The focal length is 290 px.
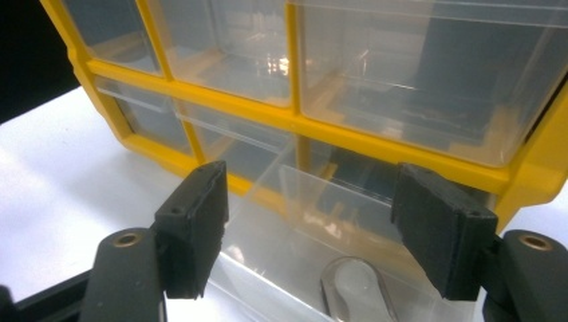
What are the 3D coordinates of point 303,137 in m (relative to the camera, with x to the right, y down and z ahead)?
(0.013, -0.016, 0.196)

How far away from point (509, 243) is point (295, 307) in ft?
0.281

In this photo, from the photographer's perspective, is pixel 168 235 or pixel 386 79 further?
pixel 386 79

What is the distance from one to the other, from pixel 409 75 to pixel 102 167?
0.357m

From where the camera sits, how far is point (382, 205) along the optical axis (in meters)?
0.158

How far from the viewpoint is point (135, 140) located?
348 millimetres

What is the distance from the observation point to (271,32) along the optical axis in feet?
0.553

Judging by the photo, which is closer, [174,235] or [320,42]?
[174,235]

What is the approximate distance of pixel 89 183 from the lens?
335 mm

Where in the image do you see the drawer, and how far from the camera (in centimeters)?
(288, 227), 25.5 centimeters

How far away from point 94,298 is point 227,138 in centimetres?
21.8

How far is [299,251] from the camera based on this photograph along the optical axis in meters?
0.252

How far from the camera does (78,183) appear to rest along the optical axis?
33.6cm

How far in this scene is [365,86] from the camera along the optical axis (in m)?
0.154

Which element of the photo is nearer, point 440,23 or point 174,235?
point 174,235

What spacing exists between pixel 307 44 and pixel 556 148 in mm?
121

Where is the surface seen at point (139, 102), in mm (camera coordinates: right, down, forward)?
(-135, -55, 273)

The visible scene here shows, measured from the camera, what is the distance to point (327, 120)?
0.582ft
